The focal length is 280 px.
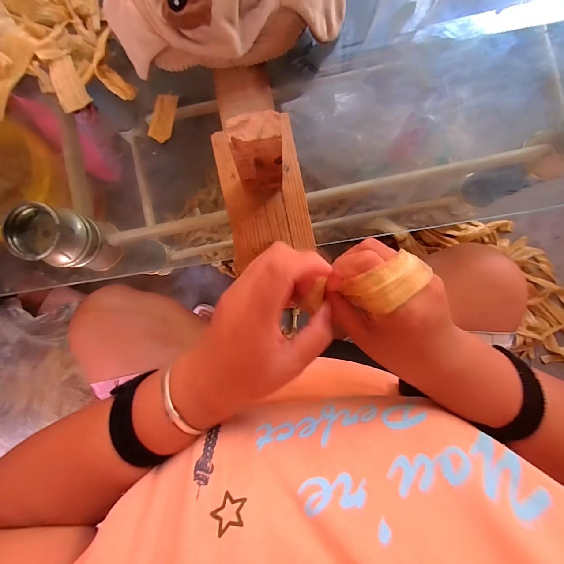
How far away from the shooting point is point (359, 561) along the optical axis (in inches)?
6.06

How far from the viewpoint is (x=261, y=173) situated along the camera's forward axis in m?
0.260

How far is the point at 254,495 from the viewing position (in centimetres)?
18.3

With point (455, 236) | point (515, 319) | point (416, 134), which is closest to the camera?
point (515, 319)

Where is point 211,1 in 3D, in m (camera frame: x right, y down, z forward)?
(-0.063, -0.252, 0.250)

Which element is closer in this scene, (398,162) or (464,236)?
(398,162)

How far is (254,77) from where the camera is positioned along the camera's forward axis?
0.321 meters

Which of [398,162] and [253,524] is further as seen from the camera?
[398,162]

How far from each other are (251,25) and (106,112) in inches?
21.58

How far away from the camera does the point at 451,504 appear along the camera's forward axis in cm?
17.3

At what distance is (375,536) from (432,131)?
62.0 centimetres

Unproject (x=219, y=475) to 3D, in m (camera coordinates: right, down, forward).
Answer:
(-0.043, 0.135, 0.196)

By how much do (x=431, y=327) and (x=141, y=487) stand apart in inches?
9.41

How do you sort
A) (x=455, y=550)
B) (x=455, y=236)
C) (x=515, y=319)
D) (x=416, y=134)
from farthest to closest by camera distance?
1. (x=455, y=236)
2. (x=416, y=134)
3. (x=515, y=319)
4. (x=455, y=550)

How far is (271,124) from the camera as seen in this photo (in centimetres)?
20.9

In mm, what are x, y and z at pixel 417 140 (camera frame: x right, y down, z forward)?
(271, -284, 559)

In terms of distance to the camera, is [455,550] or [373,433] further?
[373,433]

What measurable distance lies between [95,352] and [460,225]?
0.819 meters

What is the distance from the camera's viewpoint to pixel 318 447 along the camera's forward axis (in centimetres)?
21.2

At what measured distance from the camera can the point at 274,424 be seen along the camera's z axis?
23.0cm

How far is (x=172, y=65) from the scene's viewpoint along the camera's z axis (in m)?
0.307

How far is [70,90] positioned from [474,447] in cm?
53.3

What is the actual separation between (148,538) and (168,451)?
48mm
